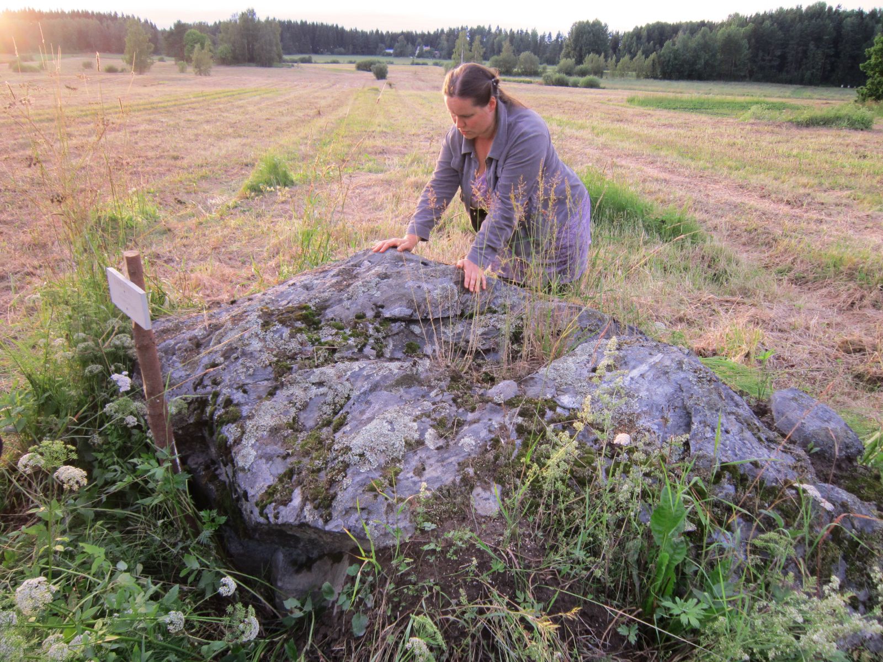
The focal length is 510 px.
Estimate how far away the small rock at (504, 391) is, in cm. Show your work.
Endpoints: (487, 397), (516, 382)
True span: about 14.1 cm
Apparent span = sqrt((516 - 487)^2 + (397 - 382)^2) = 33 px
Distance = focal length * true span / apparent span = 510 * 14.1 / 33 = 217.9 cm
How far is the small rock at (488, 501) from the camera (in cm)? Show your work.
Endpoints: (492, 483), (492, 515)
True span: about 11.2 cm
Apparent span = 515 - 483 = 32 px
Distance = focal length * true span / apparent span = 510 * 11.2 / 32 = 178.5 cm
